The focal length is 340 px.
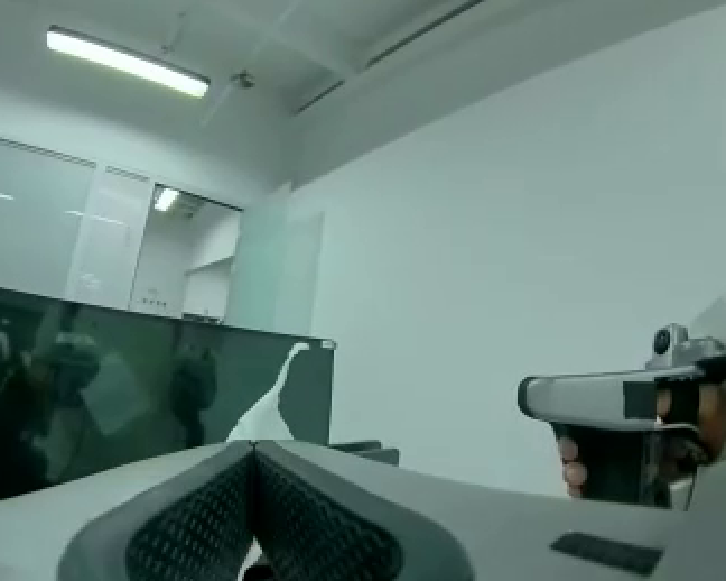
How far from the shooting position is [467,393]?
153.0 centimetres

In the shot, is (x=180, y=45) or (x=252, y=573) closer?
(x=252, y=573)

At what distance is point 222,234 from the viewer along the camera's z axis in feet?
9.83

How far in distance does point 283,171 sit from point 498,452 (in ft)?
9.70

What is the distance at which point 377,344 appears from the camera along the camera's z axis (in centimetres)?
193.6

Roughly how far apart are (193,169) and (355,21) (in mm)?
1839

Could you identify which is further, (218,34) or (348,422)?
(218,34)

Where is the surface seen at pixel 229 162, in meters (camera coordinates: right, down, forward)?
(-1.179, -1.205, 2.831)

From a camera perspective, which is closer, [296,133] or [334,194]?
[334,194]

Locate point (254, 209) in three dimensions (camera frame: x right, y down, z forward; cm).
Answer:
(-92.9, -72.1, 282.2)

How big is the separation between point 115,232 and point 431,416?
250.7 centimetres

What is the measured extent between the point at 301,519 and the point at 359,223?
2.25 metres

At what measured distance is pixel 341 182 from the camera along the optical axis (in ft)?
8.19

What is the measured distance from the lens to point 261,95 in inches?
120.87

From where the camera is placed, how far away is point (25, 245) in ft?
5.26

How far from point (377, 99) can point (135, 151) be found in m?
2.01

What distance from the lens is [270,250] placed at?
2.59m

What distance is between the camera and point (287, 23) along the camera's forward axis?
216.5 centimetres

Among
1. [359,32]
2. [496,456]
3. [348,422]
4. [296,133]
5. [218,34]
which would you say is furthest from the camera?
[296,133]

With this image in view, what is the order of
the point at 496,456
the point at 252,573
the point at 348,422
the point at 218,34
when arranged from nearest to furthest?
the point at 252,573 → the point at 496,456 → the point at 348,422 → the point at 218,34

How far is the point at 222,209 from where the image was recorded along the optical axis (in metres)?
2.97

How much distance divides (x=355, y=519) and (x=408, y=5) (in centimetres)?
300.5

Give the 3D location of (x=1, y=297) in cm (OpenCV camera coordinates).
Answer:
(-34.0, 1.1, 20.2)
